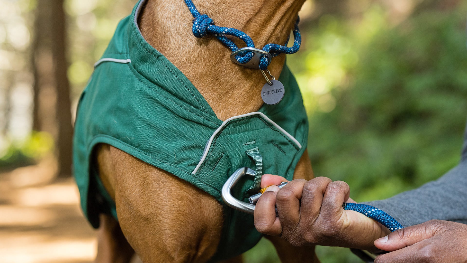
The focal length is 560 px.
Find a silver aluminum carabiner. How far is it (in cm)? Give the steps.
Pixel: (230, 185)
Endpoints: (237, 169), (237, 209)
Span in the image = 209 - 169 = 40 px
Real span ≈ 4.4 cm
Distance = focal length · real span / span in the image = 560 · 4.4 / 40 = 61.6 cm
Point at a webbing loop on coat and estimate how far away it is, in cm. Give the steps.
Pixel: (257, 167)
Endpoints: (255, 148), (257, 190)
Span in the image = √((257 - 255)² + (190 - 148)²) = 42 px
Real span ≈ 4.9 cm
Distance = focal length · real span / span in the image = 560 · 4.9 / 42 = 65.3 cm
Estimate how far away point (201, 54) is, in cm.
65.8
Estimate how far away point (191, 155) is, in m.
0.64
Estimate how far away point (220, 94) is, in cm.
66.4
